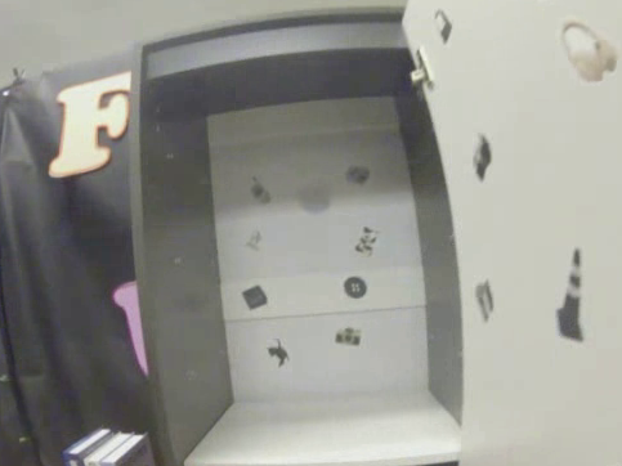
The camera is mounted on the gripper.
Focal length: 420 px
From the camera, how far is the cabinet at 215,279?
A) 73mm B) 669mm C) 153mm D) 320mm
B)
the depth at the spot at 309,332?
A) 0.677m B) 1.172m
A)
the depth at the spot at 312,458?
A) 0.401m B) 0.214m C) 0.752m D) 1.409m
A)
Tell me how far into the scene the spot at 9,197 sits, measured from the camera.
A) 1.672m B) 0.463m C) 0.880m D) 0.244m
C)
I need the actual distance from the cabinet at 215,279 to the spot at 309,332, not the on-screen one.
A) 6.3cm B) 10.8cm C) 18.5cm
C)
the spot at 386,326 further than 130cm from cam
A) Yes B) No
B)
